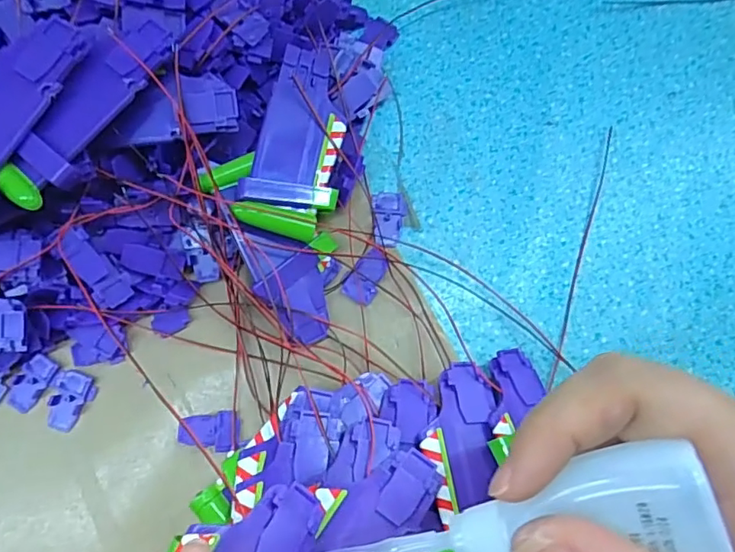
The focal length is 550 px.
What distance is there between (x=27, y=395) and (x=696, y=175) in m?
0.341

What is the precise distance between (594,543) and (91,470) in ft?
0.715

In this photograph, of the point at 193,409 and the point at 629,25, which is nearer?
the point at 193,409

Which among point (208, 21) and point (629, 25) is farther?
point (629, 25)

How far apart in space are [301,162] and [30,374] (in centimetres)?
15.9

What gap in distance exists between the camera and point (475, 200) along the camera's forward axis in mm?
275

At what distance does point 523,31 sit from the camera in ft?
0.963

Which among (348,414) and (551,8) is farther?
(551,8)

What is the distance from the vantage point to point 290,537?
0.179m

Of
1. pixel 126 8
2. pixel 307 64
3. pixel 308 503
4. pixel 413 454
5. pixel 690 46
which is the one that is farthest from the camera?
pixel 690 46

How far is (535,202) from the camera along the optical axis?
273 mm

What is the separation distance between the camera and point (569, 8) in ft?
0.971

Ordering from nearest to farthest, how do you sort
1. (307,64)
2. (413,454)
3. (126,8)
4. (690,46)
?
(413,454) < (126,8) < (307,64) < (690,46)

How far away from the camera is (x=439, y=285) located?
10.53 inches

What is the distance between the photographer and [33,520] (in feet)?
0.799

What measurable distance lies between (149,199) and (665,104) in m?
0.262

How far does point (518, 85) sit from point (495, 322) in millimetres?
127

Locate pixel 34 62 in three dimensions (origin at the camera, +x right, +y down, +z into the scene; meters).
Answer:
(-0.128, -0.082, 0.210)

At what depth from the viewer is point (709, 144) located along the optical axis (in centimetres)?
28.0

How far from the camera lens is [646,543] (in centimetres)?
12.8

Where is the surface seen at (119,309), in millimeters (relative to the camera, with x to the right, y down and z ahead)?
(-114, 15, 249)

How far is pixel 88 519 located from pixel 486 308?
0.674ft

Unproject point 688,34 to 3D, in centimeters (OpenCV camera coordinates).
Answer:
(17.2, -12.9, 29.2)
